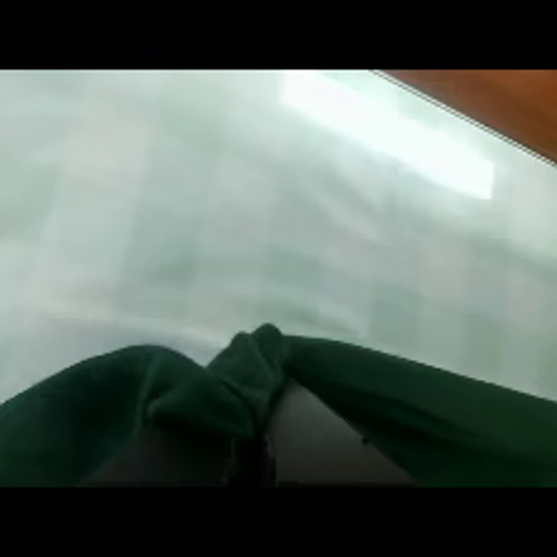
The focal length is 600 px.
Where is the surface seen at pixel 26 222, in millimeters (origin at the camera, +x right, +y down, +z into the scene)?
(-112, -32, 285)

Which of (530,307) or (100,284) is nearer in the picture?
(100,284)

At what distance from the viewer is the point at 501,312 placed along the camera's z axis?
422 millimetres

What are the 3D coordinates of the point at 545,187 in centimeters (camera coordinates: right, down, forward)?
(22.2, -7.8, 46.3)

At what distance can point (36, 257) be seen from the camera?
0.934ft

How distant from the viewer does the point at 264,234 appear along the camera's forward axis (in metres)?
0.343

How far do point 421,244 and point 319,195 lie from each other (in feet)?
0.270

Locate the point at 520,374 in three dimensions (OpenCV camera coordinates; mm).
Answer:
(185, 61, 424)

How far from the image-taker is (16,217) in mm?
284

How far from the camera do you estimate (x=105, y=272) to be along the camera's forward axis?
29.9 cm

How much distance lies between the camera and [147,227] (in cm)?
31.2

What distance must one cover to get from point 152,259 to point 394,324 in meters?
0.160

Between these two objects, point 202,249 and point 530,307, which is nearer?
point 202,249

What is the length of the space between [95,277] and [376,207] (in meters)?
0.185

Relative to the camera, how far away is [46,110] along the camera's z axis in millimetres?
298

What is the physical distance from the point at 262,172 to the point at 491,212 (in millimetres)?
185

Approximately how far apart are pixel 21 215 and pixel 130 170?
2.37 inches

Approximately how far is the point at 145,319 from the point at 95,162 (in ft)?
0.276

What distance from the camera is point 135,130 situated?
0.317 m

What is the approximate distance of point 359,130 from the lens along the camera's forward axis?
386 mm

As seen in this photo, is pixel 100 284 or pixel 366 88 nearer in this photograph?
pixel 100 284
